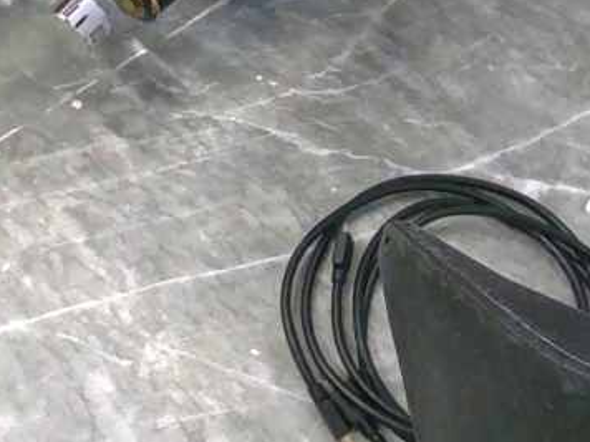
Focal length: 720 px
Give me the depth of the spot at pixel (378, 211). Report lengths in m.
0.424 m.

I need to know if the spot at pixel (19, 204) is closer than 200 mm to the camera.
no

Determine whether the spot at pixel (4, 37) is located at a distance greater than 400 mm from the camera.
yes

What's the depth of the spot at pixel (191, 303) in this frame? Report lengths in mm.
The depth is 401 mm.

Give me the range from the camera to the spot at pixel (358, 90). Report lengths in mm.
I'd estimate 462 mm.

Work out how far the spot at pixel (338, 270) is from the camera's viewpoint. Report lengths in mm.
It's roughly 401 mm from the lens.

